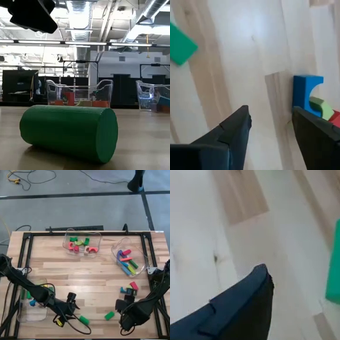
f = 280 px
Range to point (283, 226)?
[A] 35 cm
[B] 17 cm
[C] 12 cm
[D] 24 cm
[D] 24 cm
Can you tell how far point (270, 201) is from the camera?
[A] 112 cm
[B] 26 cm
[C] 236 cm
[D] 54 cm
[B] 26 cm
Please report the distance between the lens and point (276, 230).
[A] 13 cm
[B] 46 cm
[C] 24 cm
[C] 24 cm
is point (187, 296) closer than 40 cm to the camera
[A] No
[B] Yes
[B] Yes
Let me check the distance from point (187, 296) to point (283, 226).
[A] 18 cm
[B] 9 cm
[B] 9 cm
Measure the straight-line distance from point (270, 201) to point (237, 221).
3 cm
